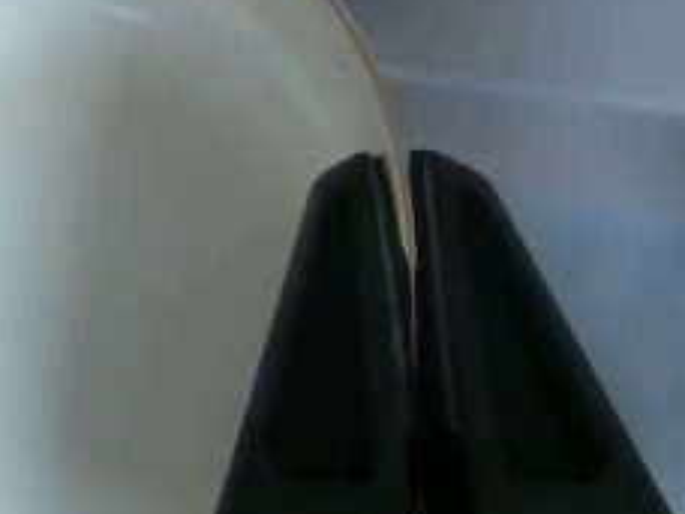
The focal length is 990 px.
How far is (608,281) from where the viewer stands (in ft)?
2.88

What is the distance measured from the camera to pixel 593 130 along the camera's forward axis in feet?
2.50

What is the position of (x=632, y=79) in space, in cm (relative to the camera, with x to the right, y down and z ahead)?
(14.7, -9.0, 49.9)

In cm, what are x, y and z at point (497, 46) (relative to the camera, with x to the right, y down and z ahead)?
(8.2, -11.2, 52.1)

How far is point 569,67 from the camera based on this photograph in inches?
20.06

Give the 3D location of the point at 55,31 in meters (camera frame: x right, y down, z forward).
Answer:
(-0.050, -0.039, 0.169)

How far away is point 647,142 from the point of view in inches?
29.58

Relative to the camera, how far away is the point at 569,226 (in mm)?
892

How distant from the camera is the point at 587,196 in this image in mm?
766

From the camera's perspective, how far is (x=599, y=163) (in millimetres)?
764

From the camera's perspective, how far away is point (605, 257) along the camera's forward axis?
0.88m

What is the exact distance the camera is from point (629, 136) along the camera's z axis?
29.67 inches
